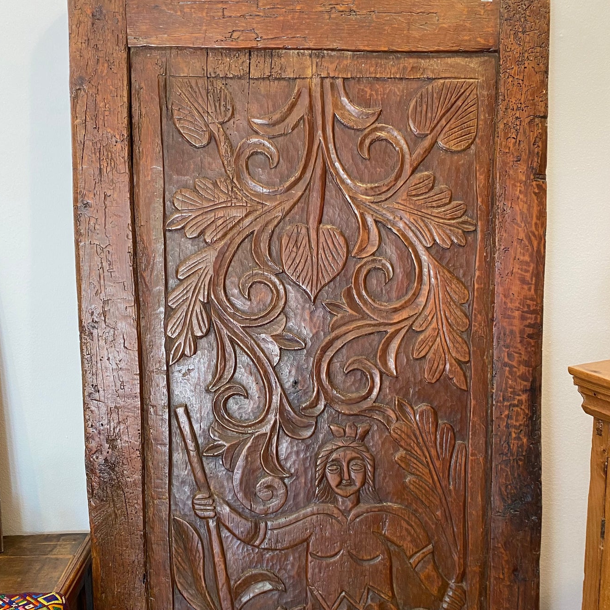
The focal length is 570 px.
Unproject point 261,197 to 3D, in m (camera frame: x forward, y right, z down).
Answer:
(1.19, -0.09, -0.22)

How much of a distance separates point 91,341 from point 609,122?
4.06 feet

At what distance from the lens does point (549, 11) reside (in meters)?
1.18

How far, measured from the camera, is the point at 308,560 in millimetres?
1240

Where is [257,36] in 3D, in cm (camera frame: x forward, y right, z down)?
(115, -10, -54)

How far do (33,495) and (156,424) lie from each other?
378mm

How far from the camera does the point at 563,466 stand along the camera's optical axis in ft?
4.54

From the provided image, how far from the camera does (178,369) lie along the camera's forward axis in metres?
1.21

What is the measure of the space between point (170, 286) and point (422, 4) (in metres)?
0.77

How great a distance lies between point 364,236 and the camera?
1.21m

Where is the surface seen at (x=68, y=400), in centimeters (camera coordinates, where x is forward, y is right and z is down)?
(129, -53, 22)

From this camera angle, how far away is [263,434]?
3.99 ft

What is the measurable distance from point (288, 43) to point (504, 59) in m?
0.44

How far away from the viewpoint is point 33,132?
1.22 metres

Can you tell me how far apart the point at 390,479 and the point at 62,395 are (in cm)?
75

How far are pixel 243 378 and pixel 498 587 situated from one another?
72 cm

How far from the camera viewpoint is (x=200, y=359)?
47.6 inches

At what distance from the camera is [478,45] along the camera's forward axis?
3.88 feet
